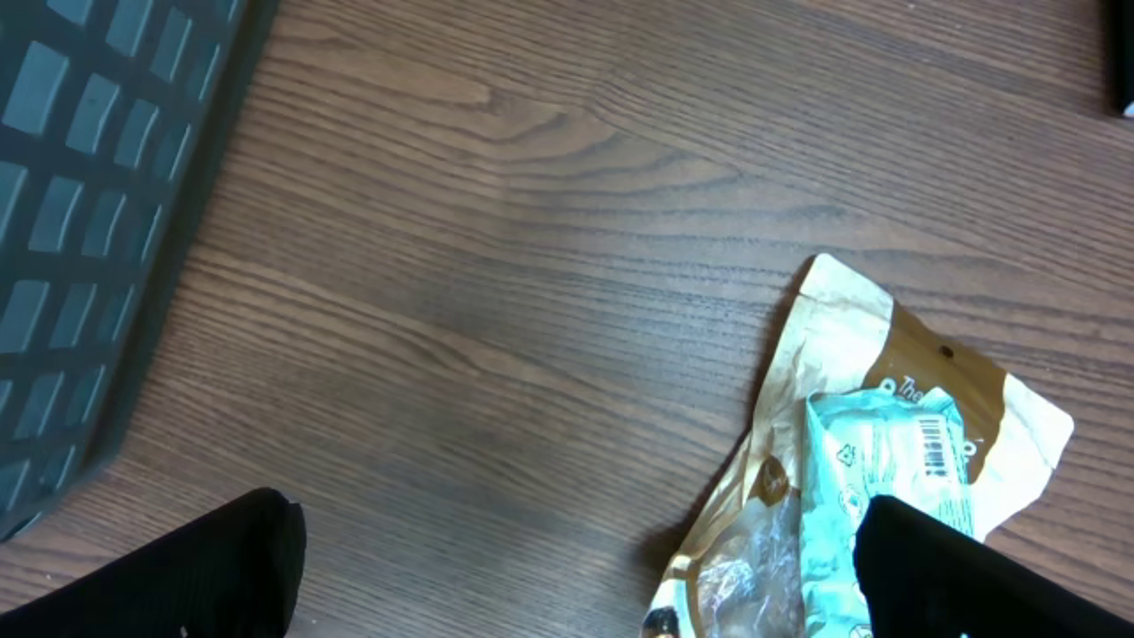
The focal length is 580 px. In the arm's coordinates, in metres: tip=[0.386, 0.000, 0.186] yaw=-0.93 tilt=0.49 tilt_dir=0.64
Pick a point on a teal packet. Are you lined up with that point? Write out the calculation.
Teal packet: at (883, 445)
Spot straight below the gripper: (566, 400)
Offset right in the picture ≈ 0.132 m
Offset up in the picture ≈ -0.012 m
Picture right, in the arm's axes = (cos(yaw), sin(yaw)) = (cos(-0.93), sin(-0.93)) = (0.598, -0.802)
Picture up, in the arm's axes = (-sin(yaw), cos(yaw)) = (0.802, 0.598)
Move = offset right × picture right + offset up × picture up = 0.132 × (0.598, -0.802) + (-0.012) × (0.802, 0.598) = (0.069, -0.113) m
Goal = tip + move = (0.386, 0.000) + (0.069, -0.113) = (0.455, -0.113) m
Distance to move = √(0.069² + (-0.113)²) = 0.132 m
Lined up (within 0.02 m)? 0.132 ≥ 0.02, so no
